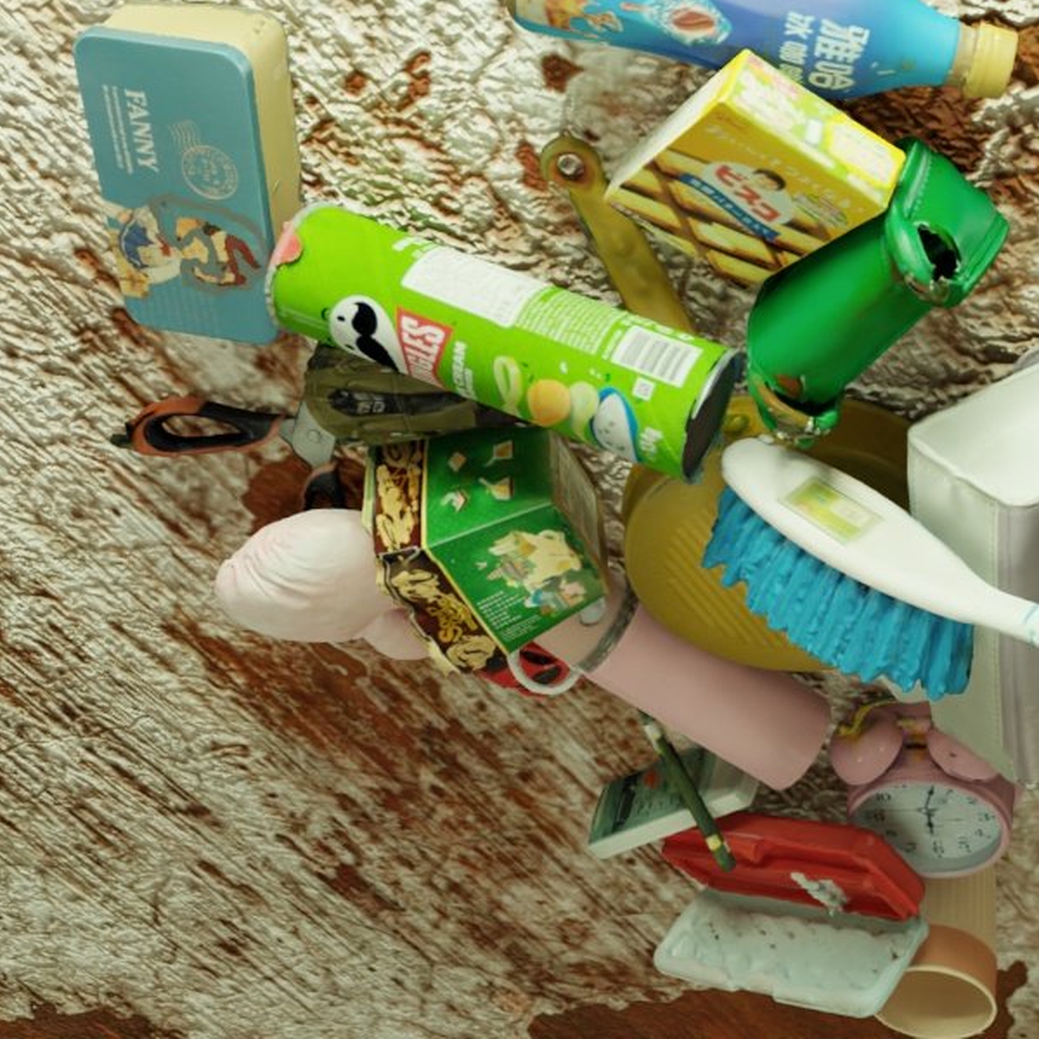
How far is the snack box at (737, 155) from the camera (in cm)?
72.5
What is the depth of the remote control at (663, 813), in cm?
104.9
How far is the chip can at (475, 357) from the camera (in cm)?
78.5
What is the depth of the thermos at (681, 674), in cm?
96.1
